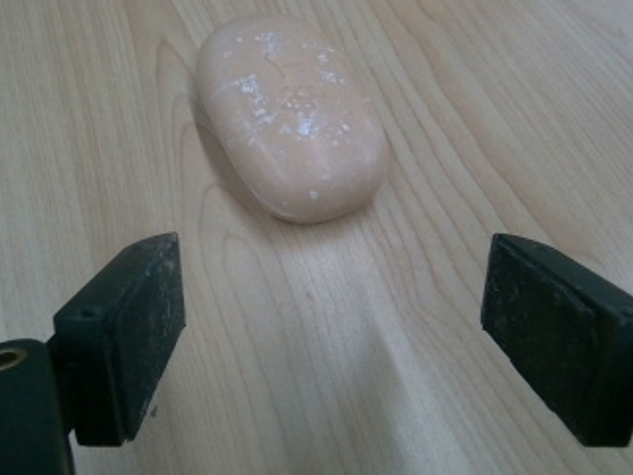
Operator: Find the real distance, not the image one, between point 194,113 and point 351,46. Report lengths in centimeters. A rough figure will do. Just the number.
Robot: 8
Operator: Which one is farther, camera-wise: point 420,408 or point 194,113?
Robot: point 194,113
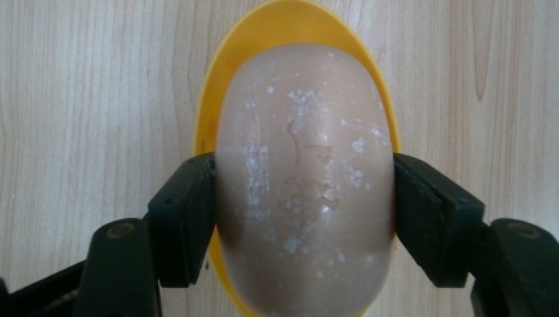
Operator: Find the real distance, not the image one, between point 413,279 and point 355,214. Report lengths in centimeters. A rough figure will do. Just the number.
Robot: 11
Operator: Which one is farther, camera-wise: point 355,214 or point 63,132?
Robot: point 63,132
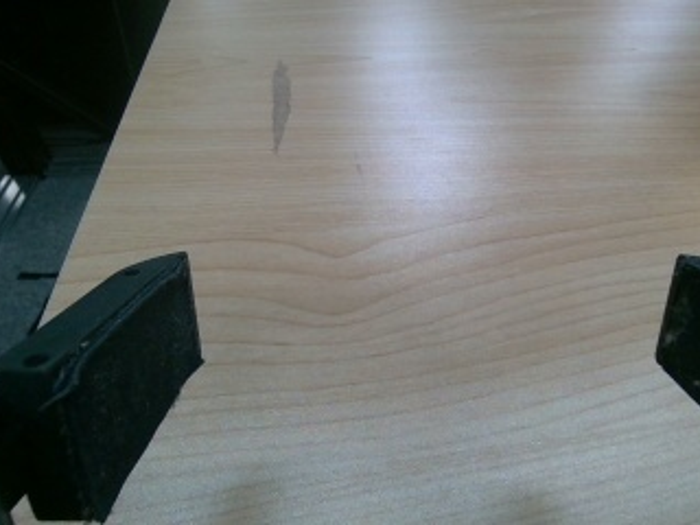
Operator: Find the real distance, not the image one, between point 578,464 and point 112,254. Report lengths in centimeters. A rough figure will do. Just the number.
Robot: 16
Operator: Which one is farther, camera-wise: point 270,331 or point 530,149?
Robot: point 530,149
